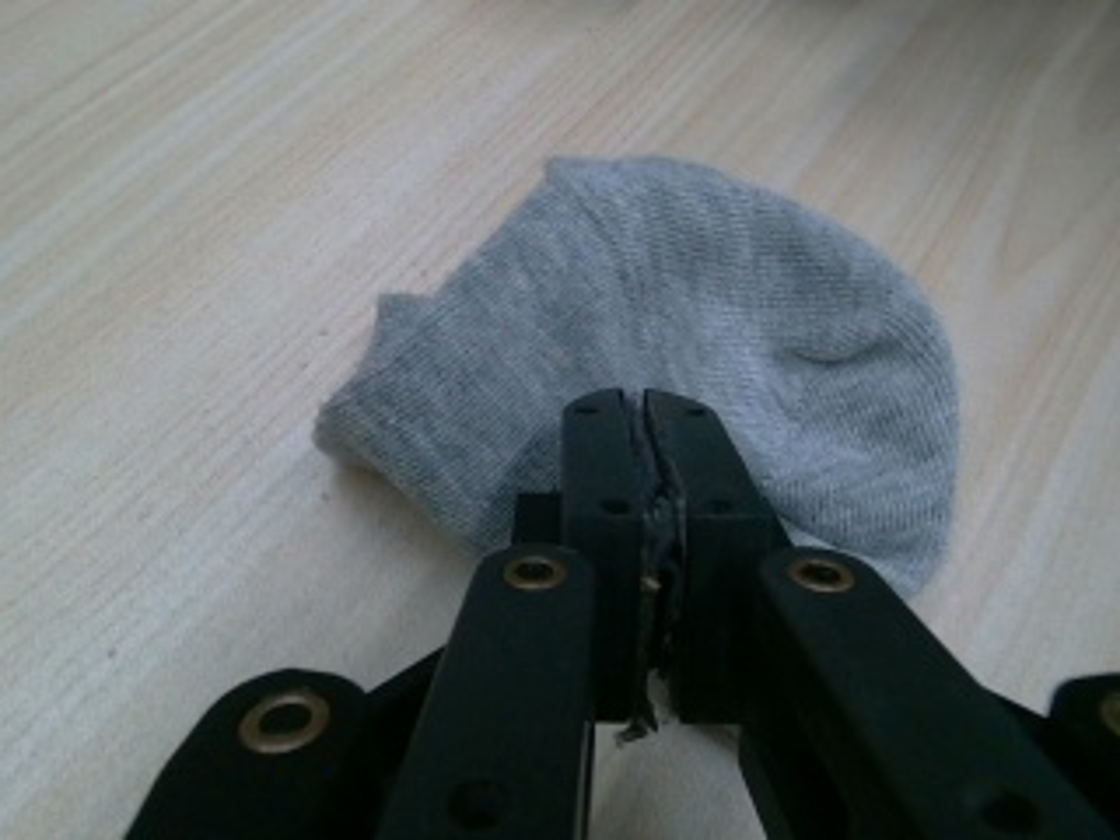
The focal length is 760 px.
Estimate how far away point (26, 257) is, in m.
0.125
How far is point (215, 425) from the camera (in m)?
0.116
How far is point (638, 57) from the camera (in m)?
0.160
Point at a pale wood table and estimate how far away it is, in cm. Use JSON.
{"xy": [92, 225], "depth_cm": 12.9}
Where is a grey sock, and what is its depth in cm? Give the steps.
Location: (705, 330)
Edge pixels: (371, 333), (956, 396)
Apparent span = sqrt((956 - 371)**2 + (396 - 333)**2) = 588 px
Physical span ~ 8.1 cm
Depth = focal length * physical span / apparent span = 760 * 8.1 / 588 = 10.5 cm
